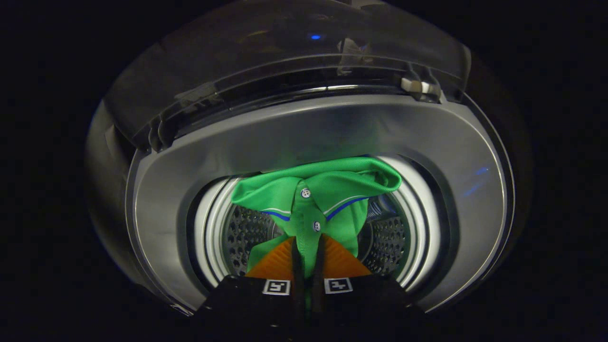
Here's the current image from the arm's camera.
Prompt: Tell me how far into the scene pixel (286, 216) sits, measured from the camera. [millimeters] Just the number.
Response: 138

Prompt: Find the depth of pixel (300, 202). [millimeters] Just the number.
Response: 135

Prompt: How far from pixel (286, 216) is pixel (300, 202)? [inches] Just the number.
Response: 0.8

